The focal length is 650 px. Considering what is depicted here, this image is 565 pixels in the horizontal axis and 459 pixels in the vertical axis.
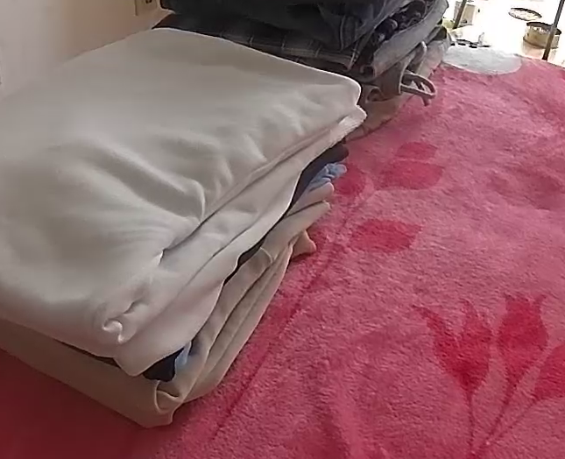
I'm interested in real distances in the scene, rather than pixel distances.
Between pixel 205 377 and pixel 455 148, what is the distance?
35.3cm

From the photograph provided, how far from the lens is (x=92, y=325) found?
11.13 inches

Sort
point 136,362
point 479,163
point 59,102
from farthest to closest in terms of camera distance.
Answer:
1. point 479,163
2. point 59,102
3. point 136,362

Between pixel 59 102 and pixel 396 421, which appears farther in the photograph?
pixel 59 102

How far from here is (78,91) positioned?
469mm

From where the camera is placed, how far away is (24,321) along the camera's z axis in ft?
0.990

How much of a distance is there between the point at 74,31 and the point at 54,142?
45.34 inches

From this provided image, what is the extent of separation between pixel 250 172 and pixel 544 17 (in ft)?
8.211

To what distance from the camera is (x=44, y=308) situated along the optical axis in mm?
294

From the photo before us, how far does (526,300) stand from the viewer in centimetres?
43.3

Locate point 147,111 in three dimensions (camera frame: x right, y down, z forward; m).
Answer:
(-0.090, -0.080, 0.429)

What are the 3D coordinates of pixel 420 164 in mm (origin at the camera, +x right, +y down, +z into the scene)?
(120, -59, 569)

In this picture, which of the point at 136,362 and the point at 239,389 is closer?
the point at 136,362

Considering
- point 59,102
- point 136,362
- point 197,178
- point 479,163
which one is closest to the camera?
point 136,362

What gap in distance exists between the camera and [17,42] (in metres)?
1.291

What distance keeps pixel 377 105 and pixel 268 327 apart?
0.292 meters

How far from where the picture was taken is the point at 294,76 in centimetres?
47.8

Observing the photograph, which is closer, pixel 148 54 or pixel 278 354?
pixel 278 354

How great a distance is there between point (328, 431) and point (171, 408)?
0.087 meters

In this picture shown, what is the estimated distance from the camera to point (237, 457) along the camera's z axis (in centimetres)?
33.4

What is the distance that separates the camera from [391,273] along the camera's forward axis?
45.4 centimetres

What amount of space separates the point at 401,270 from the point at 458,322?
6.1 cm

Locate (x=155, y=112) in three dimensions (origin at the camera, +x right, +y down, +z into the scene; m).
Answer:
(-0.084, -0.078, 0.426)
